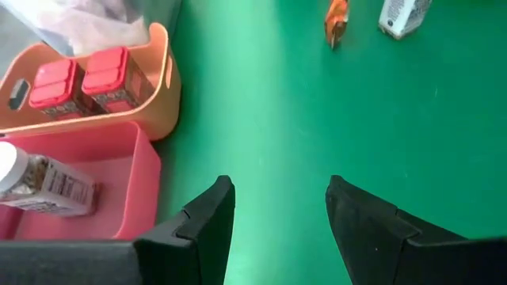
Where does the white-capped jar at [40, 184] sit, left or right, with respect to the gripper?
left
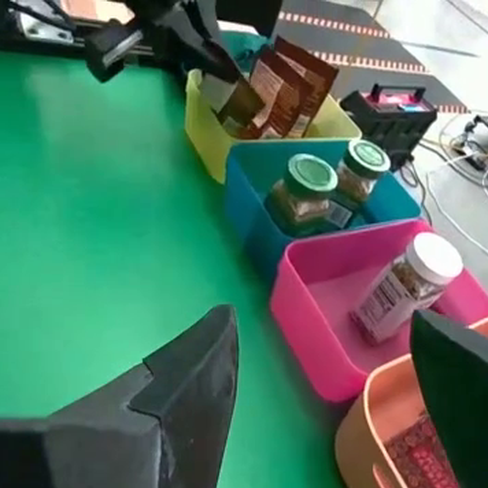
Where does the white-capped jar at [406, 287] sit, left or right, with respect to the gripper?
right
